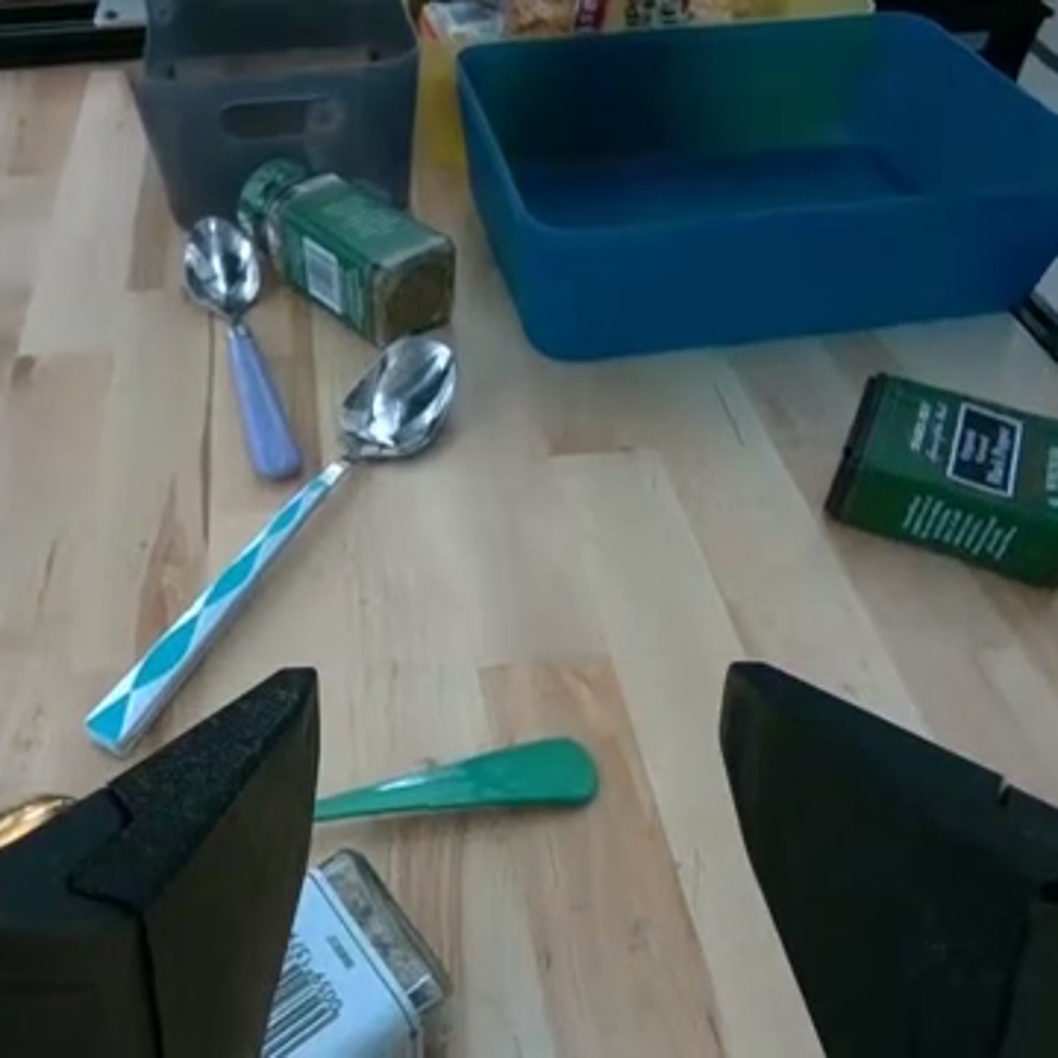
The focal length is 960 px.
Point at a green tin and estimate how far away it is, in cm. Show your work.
Pixel: (968, 480)
Endpoints: (950, 554), (999, 406)
Size in pixels = √((999 − 950)² + (554 − 406)²) = 156 px
Physical size ≈ 5.6 cm
Depth = focal length × physical size / size in pixels = 960 × 5.6 / 156 = 34.5 cm
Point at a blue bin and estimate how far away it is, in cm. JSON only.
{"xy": [759, 180], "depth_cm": 51.5}
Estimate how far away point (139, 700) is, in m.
0.284
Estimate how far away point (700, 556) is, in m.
0.334
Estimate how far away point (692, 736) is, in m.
0.286
